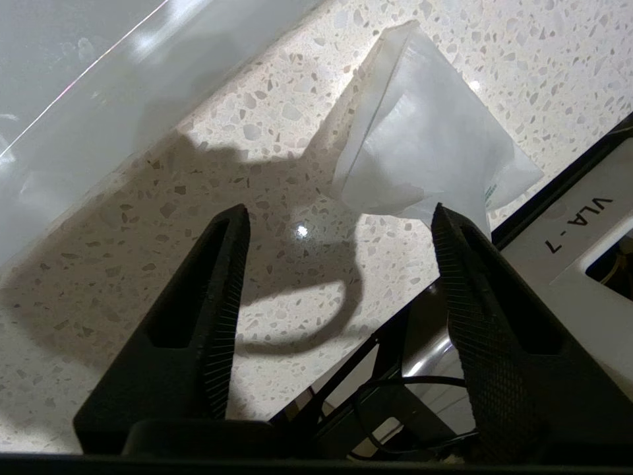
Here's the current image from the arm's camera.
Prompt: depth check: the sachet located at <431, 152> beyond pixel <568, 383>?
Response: Yes.

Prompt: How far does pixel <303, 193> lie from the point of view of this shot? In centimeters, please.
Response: Approximately 15.7 centimeters.

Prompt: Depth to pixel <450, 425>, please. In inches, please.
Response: Approximately 15.0 inches.

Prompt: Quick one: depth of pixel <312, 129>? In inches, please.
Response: Approximately 5.8 inches.

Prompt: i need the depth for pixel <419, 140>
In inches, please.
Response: Approximately 6.3 inches.

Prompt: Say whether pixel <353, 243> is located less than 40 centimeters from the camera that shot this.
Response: Yes.

